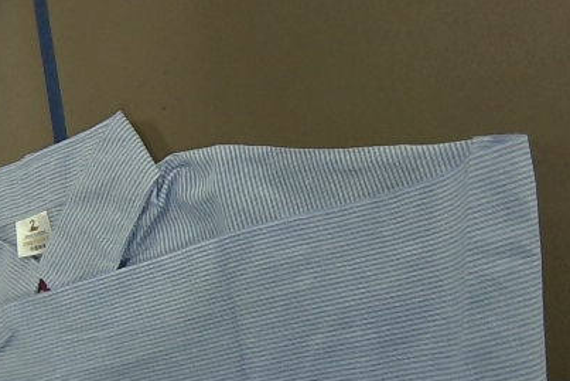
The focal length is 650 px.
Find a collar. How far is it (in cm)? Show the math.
Location: (101, 173)
Edge pixels: (15, 162), (67, 282)
Size in pixels = √((67 − 15)² + (282 − 162)²) = 131 px
Actual size ≈ 8.5 cm
Distance = focal length × actual size ÷ size in pixels = 650 × 8.5 ÷ 131 = 42.2 cm
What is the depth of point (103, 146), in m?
0.383
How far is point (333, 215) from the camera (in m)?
0.336
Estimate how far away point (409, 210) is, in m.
0.321
